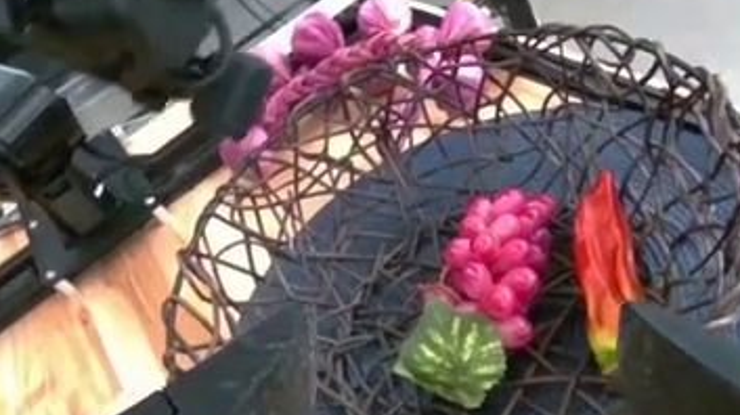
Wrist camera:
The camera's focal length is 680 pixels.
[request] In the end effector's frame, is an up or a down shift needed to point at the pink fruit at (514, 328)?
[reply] down
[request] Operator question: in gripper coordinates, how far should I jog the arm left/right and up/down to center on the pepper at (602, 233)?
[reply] right by 4 inches / down by 4 inches
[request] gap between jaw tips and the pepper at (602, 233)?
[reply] about 12 inches
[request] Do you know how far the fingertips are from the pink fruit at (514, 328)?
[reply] about 10 inches
